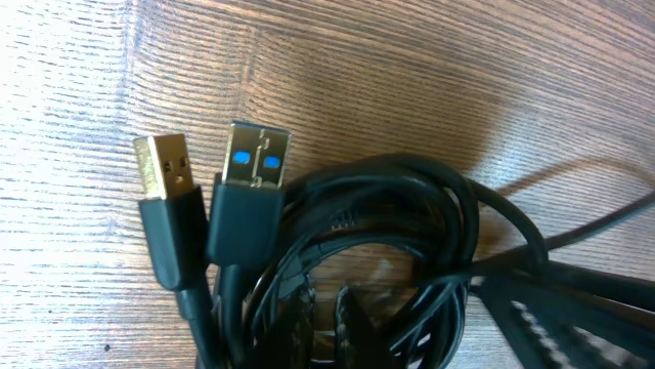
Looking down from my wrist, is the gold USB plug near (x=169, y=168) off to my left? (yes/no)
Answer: yes
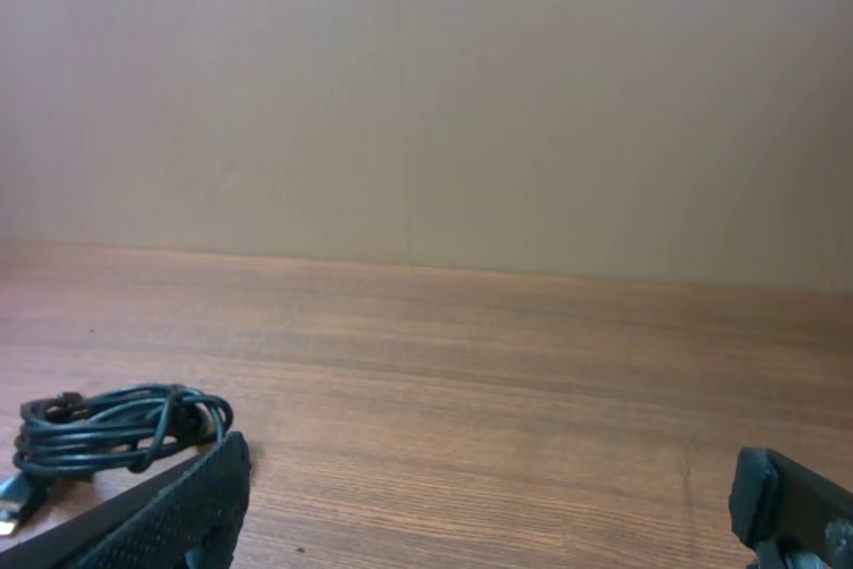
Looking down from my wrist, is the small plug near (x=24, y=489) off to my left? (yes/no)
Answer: yes
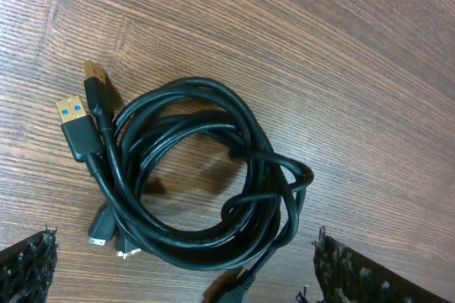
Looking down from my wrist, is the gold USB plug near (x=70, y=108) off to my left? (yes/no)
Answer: yes
